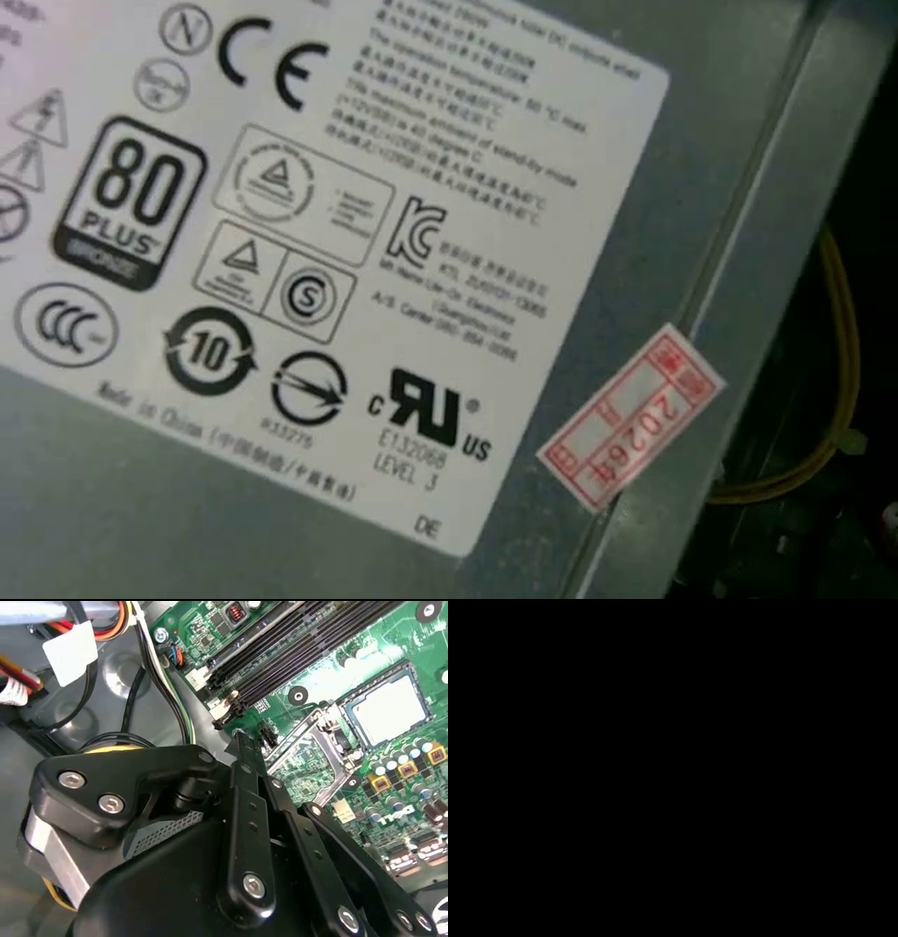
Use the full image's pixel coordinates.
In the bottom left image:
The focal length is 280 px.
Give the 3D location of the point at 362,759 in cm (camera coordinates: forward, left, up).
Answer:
(18.5, -9.3, 0.5)

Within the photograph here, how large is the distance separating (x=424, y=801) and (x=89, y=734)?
247 mm

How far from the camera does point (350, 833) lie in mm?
216

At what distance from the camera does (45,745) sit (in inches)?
7.54

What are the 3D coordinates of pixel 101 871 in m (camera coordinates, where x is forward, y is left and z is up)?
(0.067, 0.030, -0.025)

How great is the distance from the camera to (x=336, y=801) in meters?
0.202

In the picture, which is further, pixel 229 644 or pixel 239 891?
pixel 229 644

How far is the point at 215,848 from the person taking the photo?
7.8 cm

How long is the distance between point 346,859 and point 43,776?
0.101 m

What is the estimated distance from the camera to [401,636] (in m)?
0.147

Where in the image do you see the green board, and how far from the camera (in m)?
(329, 644), 0.147 m

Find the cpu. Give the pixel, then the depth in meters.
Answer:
(388, 706), 0.159 meters

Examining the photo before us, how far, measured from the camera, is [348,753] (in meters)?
0.180

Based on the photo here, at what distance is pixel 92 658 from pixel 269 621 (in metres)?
0.087

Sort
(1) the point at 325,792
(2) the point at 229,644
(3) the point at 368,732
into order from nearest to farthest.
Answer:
(2) the point at 229,644
(3) the point at 368,732
(1) the point at 325,792

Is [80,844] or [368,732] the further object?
[368,732]

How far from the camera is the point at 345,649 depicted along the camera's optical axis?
0.152 m

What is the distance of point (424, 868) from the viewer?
0.716ft

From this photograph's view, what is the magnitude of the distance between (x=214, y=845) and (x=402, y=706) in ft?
0.476
